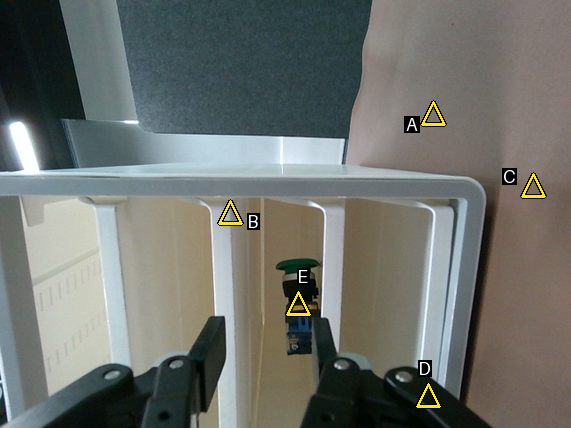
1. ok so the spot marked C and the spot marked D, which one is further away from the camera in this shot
the spot marked C
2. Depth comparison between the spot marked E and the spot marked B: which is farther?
the spot marked E
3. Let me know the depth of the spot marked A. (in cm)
28.5 centimetres
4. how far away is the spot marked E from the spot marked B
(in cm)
12.6 centimetres
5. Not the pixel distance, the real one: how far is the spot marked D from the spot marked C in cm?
12.7 centimetres
